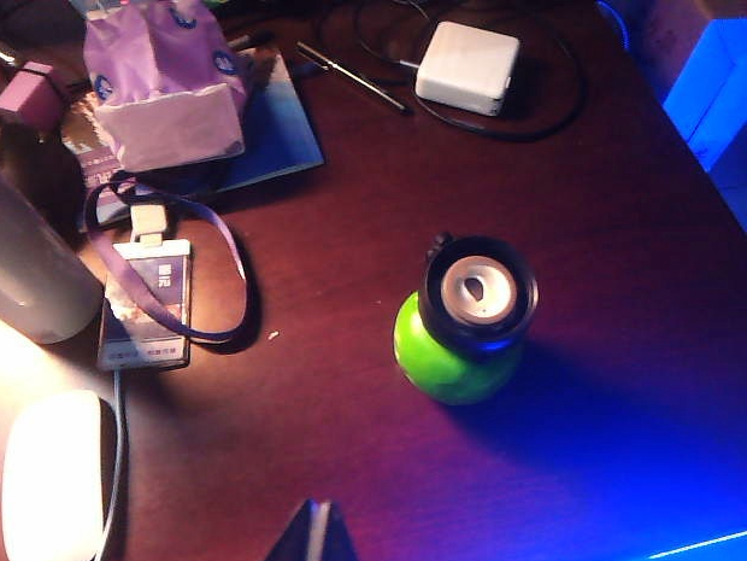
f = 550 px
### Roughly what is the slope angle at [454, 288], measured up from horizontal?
approximately 25 degrees

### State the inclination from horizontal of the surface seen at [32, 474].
approximately 2 degrees

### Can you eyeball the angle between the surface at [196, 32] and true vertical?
approximately 56 degrees

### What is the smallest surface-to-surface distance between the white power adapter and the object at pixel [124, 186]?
approximately 21 centimeters

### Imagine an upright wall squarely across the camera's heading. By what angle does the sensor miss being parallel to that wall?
approximately 61 degrees

